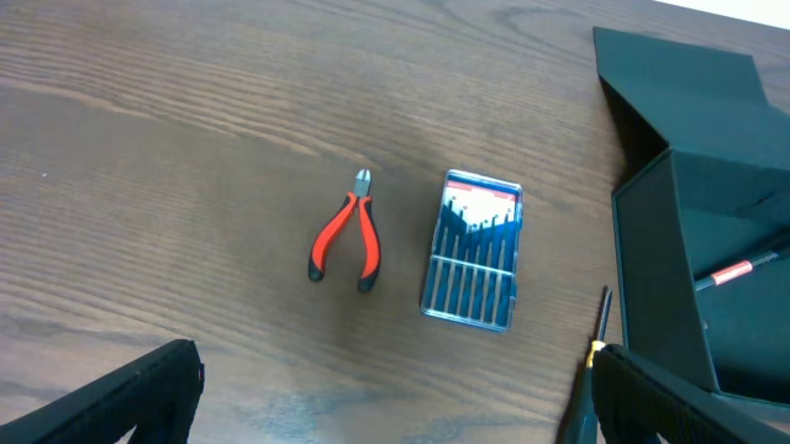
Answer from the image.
To grab the black-handled screwdriver at x=583, y=419 from the side while staying clear of the pliers at x=358, y=197, approach from its left or right side, camera's view? right
Moving rightward in the image from the black-handled screwdriver at x=583, y=419, is the gripper heading away from or toward the pliers at x=358, y=197? away from
